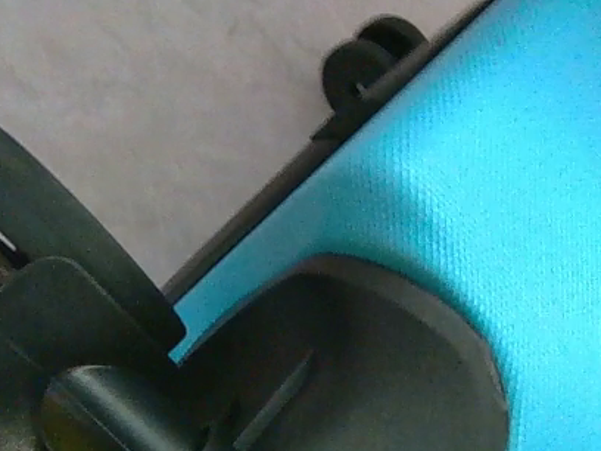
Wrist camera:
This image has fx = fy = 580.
Let me check the distance from point (286, 92) to point (504, 208). [metres]
Answer:
Around 0.28 m.
Is point (249, 441) more in the foreground than point (87, 115)?
Answer:
Yes.
How far does the camera sit from point (224, 212)? [metres]
Answer:
Around 0.33 m.
Quick one: depth of point (286, 92)? [metres]
Answer:
Around 0.37 m.
I want to know how far point (44, 230) is from the camera. [metres]
Answer:
Around 0.09 m.
Say whether point (504, 208) is located less than 0.2 m from the camera that shot this.
Answer:
Yes.
